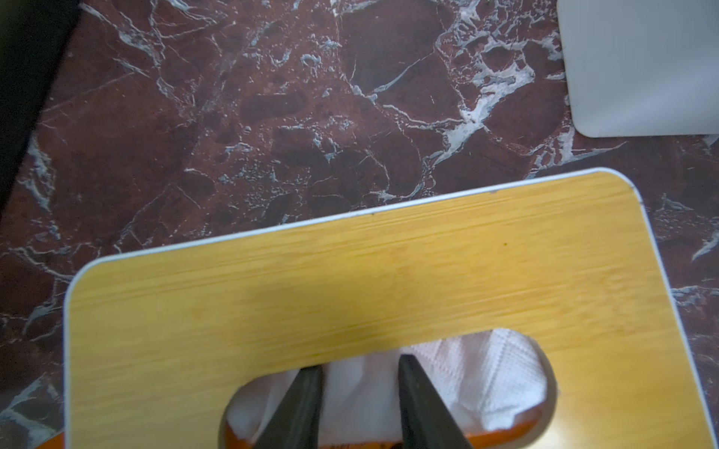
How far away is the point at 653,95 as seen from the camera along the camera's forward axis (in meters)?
0.148

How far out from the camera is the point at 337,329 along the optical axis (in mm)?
86

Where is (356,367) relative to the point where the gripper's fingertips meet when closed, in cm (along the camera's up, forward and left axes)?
(0.0, -0.1, 0.1)

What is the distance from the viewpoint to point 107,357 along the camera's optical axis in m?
0.084

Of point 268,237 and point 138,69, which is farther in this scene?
point 138,69

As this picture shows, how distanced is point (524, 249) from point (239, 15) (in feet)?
0.862

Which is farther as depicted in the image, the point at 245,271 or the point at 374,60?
the point at 374,60

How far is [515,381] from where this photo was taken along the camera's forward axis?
3.60 inches

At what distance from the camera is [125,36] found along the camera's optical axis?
0.206 m

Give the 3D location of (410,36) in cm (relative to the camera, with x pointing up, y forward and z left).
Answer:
(14.5, 20.8, -4.3)

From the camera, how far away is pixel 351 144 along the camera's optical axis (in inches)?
7.70

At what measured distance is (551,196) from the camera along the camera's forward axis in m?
0.093

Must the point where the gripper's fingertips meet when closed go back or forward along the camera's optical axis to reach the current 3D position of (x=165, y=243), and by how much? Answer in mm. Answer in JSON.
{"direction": "forward", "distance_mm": 89}

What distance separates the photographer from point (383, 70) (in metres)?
0.204

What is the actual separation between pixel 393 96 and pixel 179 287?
186mm

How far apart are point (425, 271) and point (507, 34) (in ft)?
0.745

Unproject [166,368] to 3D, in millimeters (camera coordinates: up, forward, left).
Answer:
(-45, 83, 64)

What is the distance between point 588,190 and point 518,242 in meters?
0.034

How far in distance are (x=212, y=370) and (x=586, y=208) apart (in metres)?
0.142

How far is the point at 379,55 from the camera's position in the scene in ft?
0.675

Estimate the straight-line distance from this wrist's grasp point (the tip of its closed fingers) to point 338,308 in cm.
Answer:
2.5

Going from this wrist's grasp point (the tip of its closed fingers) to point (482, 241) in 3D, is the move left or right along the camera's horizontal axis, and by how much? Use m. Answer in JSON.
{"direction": "right", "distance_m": 0.044}

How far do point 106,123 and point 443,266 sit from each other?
26.6cm

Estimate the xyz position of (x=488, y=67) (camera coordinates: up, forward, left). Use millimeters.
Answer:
(119, 205, -106)

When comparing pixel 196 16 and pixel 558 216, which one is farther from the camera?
pixel 196 16
